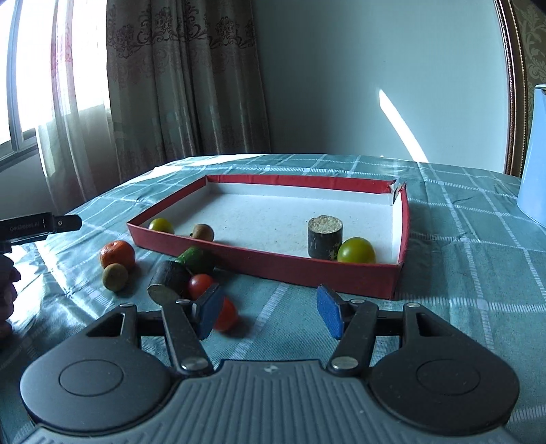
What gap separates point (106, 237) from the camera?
347 millimetres

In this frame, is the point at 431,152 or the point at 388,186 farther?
the point at 431,152

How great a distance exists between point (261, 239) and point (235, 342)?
14.2 cm

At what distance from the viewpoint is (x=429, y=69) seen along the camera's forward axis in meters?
0.722

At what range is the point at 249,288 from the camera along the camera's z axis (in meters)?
0.225

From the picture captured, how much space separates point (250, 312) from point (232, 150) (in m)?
1.205

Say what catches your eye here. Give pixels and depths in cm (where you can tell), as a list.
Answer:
- dark cylinder [325,236]: 23.1 cm
- red tray [266,263]: 21.9 cm
- mandarin [118,254]: 24.7 cm
- green tomato [357,251]: 20.6 cm
- brown kiwi-like fruit [115,277]: 22.5 cm
- light blue kettle [534,191]

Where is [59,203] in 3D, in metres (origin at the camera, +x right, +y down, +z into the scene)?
(-0.827, -0.094, 0.741)

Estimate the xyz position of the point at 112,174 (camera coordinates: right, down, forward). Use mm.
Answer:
(-648, -215, 887)

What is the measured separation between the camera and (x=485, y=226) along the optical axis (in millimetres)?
254

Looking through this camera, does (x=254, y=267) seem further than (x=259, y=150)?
No

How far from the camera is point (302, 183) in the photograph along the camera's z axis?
0.379 metres

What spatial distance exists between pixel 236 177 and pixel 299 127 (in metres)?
0.983

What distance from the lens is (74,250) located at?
12.52 inches

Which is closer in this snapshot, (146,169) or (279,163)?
(279,163)

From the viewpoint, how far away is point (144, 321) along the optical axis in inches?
3.21

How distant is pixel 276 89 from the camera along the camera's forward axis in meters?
1.247

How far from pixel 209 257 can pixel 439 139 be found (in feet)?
3.377
